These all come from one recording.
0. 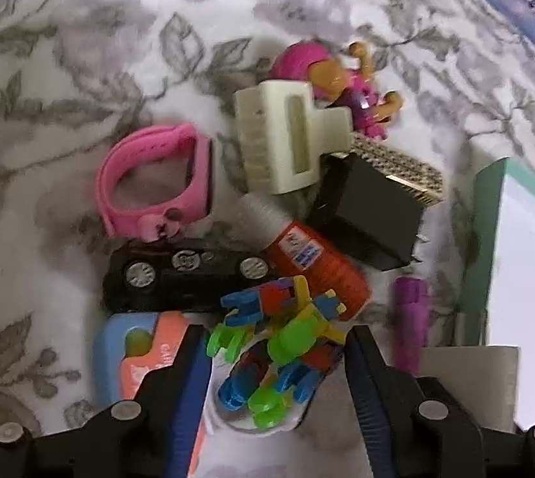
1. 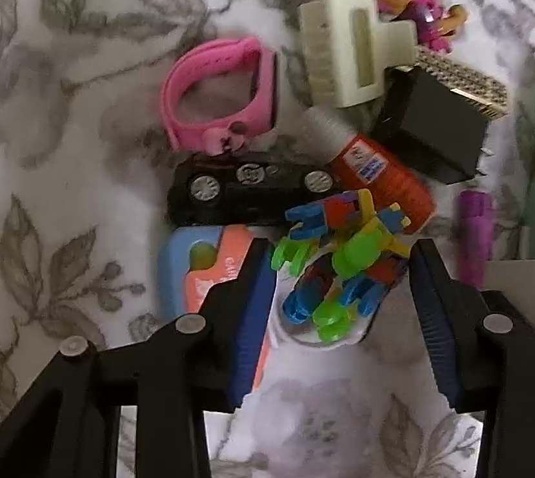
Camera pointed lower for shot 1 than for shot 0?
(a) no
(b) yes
b
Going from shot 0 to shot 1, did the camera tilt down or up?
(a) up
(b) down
b
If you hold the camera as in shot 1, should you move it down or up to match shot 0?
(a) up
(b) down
a
